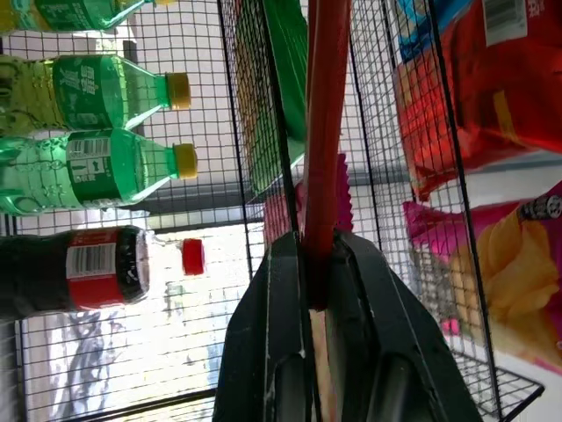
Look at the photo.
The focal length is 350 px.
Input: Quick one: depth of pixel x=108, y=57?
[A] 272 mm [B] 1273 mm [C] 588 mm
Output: [A] 272 mm
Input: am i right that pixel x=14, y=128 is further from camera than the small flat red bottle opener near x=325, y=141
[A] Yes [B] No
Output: [A] Yes
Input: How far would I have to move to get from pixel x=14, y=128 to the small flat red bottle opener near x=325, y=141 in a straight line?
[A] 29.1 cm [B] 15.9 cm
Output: [A] 29.1 cm
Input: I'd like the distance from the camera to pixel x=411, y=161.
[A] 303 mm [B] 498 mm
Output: [A] 303 mm
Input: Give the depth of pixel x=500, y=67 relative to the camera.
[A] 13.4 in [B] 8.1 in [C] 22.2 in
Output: [B] 8.1 in
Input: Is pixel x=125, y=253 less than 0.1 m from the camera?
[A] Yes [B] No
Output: [B] No
